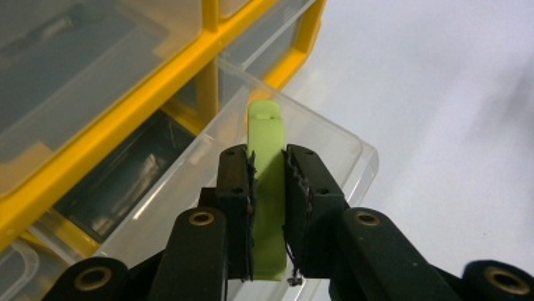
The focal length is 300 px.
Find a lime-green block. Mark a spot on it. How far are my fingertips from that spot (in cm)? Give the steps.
Where the fingertips would meet: pixel (263, 181), depth ≈ 11.4 cm
Lime-green block: pixel (264, 121), depth ≈ 9.4 cm
Ahead = object depth - fingertip depth = 9.4 - 11.4 = -2.0 cm
Right of the fingertips ≈ -0.1 cm
Down from the fingertips ≈ -2.0 cm
Total distance = √(ahead² + right² + down²) = √((-2.0)² + (-0.1)² + (-2.0)²) = 2.8 cm
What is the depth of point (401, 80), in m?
0.305
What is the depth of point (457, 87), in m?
0.305
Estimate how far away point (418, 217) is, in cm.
23.9
